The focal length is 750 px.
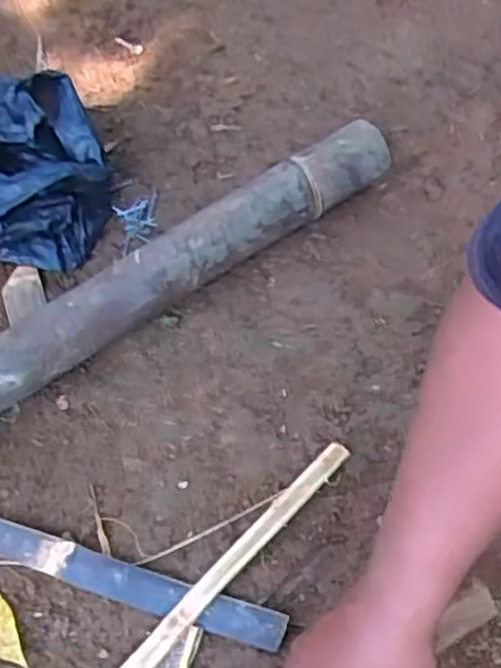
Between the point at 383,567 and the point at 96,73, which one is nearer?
the point at 383,567

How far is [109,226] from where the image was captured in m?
0.720

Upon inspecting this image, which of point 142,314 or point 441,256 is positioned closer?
point 142,314

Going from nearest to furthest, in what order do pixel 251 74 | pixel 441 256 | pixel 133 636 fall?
pixel 133 636, pixel 441 256, pixel 251 74

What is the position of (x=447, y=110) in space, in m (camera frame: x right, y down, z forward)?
(0.198, -0.218, 0.784)

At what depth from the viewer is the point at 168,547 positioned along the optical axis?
57.2cm

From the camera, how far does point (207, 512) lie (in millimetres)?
588

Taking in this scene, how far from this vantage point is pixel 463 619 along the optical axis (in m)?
0.452

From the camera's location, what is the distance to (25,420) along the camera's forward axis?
25.05 inches

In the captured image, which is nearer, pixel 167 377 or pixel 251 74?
pixel 167 377

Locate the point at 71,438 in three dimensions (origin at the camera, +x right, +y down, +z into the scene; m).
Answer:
(-0.150, 0.090, 0.626)

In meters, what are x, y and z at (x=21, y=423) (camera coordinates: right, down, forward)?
(-0.193, 0.077, 0.636)

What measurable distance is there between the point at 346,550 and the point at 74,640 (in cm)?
22.2

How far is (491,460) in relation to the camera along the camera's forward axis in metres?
0.356

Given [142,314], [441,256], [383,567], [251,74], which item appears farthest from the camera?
[251,74]

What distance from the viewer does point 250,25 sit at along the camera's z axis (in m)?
0.850

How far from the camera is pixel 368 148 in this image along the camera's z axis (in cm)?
69.4

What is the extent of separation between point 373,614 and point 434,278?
370mm

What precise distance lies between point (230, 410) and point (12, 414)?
0.184 meters

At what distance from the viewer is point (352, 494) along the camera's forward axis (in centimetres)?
59.4

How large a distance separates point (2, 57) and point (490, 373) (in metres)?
0.685

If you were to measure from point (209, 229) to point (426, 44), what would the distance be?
35.8cm

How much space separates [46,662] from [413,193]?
532mm
